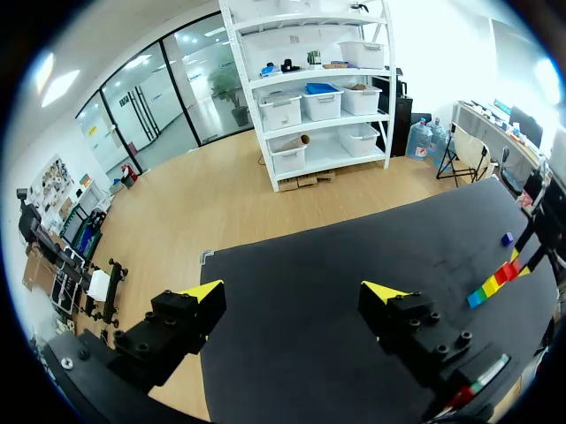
Find the real distance, not the image one, between pixel (217, 255) and pixel (338, 371).
Approximately 14.3 inches.
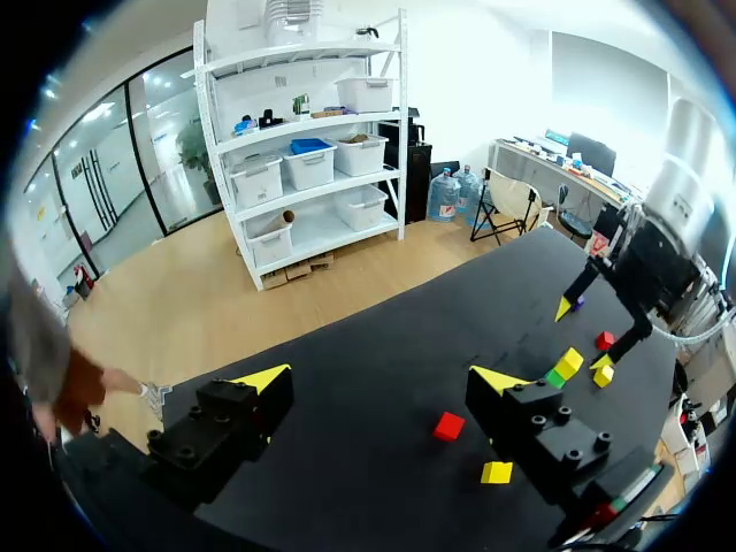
Find the real distance, not the image one, between pixel (458, 414) and pixel (285, 101).
Approximately 70.5 inches.
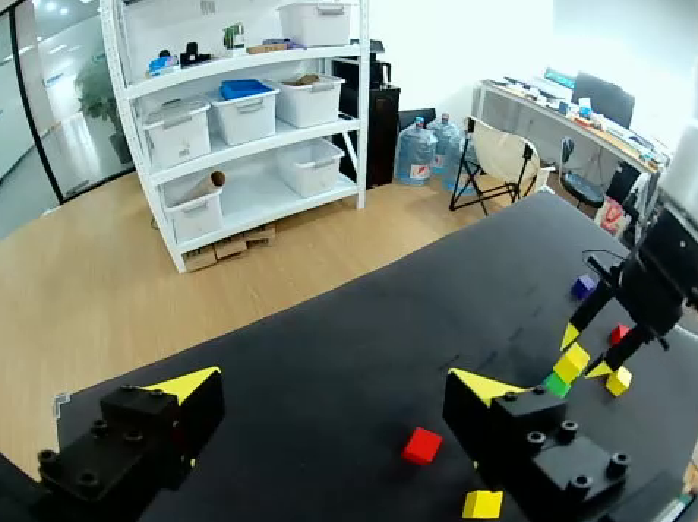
Find the real distance, not the image one, between pixel (553, 75) and pixel (319, 282).
Approximately 105.6 inches.
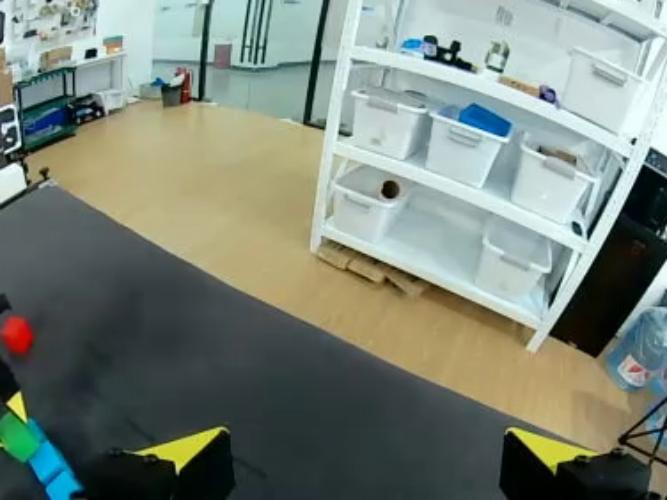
Find the real distance, not the image one, between pixel (112, 188) and pixel (210, 109).
Approximately 71.7 inches.
